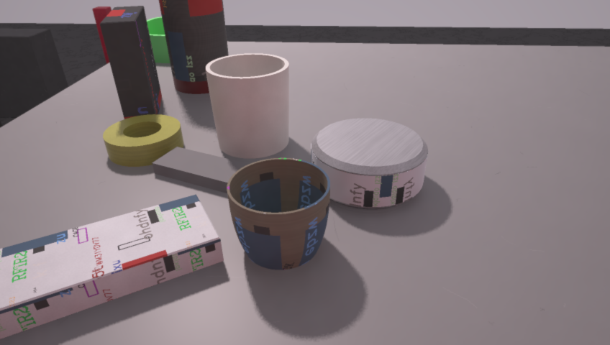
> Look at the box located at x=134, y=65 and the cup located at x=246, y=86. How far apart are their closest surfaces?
0.07 metres
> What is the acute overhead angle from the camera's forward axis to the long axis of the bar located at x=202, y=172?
65 degrees
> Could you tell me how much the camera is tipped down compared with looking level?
31 degrees
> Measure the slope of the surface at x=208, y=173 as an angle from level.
2 degrees
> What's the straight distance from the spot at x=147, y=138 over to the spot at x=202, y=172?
0.07 metres
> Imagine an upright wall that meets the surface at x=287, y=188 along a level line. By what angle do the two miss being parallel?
6 degrees
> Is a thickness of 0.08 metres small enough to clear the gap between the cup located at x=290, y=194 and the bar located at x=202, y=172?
no
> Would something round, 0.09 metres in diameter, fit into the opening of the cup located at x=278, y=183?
no
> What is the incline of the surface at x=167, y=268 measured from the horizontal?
90 degrees
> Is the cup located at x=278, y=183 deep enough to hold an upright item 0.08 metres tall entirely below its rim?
no
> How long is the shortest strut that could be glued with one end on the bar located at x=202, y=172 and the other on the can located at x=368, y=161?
0.05 metres
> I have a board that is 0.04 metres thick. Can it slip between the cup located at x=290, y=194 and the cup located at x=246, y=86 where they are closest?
yes
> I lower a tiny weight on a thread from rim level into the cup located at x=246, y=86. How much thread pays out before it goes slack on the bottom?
0.07 metres
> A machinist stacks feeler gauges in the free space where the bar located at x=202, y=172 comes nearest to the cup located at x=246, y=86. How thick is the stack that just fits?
0.02 metres
